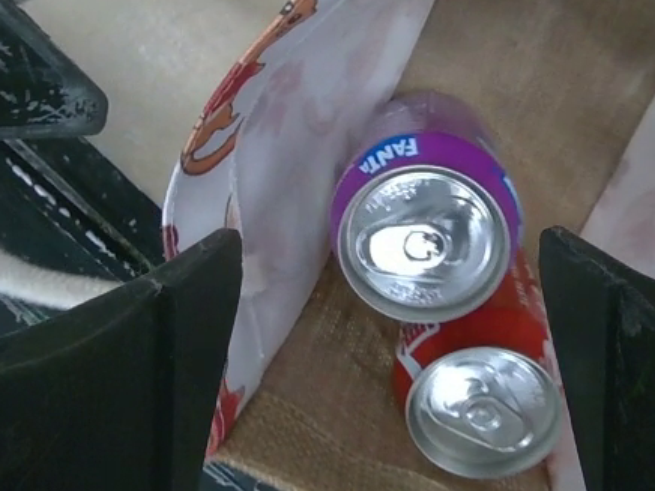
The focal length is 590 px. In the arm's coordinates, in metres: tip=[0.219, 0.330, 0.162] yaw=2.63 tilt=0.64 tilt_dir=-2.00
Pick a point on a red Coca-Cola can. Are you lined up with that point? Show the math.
Red Coca-Cola can: pixel (476, 391)
Spot straight below the gripper: (397, 201)
Error right in the image: about 0.027 m
Error up in the image: about -0.067 m
Image right, in the arm's axes = (cos(yaw), sin(yaw)) = (cos(2.63), sin(2.63)) = (-0.872, 0.490)
Image up, in the arm's axes = (-sin(yaw), cos(yaw)) = (-0.490, -0.872)
Move = error right * image right + error up * image up = 0.027 * (-0.872, 0.490) + (-0.067) * (-0.490, -0.872) = (0.009, 0.072) m
New position = tip + move = (0.219, 0.330) + (0.009, 0.072) = (0.228, 0.402) m
Length of the move = sqrt(0.009^2 + 0.072^2) = 0.073 m
Lined up (within 0.02 m)? 0.073 >= 0.02, so no
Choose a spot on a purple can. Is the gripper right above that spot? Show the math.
Purple can: pixel (425, 212)
Spot straight below the gripper: (397, 201)
Error right in the image: about 0.010 m
Error up in the image: about -0.003 m
Image right, in the arm's axes = (cos(yaw), sin(yaw)) = (cos(2.63), sin(2.63)) = (-0.872, 0.490)
Image up, in the arm's axes = (-sin(yaw), cos(yaw)) = (-0.490, -0.872)
Move = error right * image right + error up * image up = 0.010 * (-0.872, 0.490) + (-0.003) * (-0.490, -0.872) = (-0.007, 0.008) m
New position = tip + move = (0.219, 0.330) + (-0.007, 0.008) = (0.212, 0.338) m
Length of the move = sqrt((-0.007)^2 + 0.008^2) = 0.011 m
Lined up (within 0.02 m)? 0.011 < 0.02, so yes
